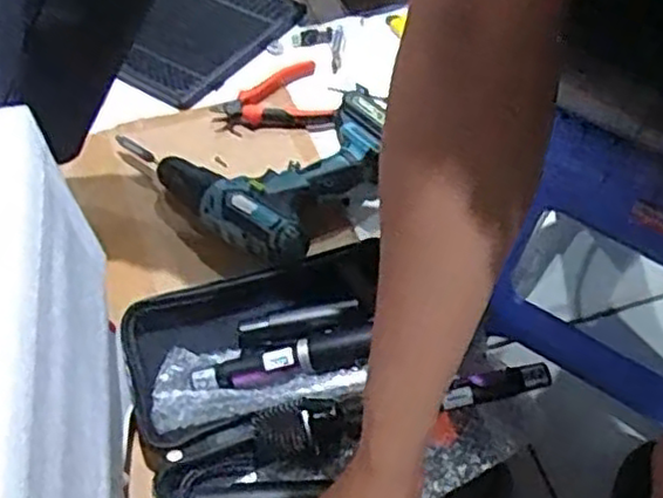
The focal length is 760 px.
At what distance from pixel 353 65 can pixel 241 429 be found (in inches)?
23.36

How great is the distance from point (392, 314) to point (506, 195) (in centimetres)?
9.5

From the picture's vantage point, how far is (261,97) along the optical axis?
952mm

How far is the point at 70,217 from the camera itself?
558 millimetres

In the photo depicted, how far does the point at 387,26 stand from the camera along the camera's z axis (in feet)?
3.537

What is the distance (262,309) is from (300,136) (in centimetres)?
27.4

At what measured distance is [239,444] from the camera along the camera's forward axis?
0.626m

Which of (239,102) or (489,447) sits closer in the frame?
(489,447)

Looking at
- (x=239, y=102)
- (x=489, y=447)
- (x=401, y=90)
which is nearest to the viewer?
(x=401, y=90)

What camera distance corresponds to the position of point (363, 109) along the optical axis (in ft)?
2.758

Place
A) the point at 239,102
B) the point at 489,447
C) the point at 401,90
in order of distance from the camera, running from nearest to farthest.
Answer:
the point at 401,90 < the point at 489,447 < the point at 239,102

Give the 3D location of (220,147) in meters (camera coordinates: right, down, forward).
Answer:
(-0.126, -0.115, 0.920)

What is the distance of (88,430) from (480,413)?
0.998 feet

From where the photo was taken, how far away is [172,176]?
84.7cm

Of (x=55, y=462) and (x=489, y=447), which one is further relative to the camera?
(x=489, y=447)

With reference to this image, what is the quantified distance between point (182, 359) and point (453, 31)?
1.325 ft

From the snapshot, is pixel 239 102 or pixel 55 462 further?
pixel 239 102

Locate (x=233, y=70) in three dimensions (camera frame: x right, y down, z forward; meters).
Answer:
(-0.121, -0.223, 1.017)

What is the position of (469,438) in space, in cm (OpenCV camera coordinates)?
(11.3, 15.6, 60.2)

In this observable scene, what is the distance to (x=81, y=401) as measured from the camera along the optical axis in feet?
1.602

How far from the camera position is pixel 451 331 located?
44.0 centimetres

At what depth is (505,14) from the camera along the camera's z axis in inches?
15.42

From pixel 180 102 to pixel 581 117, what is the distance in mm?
592
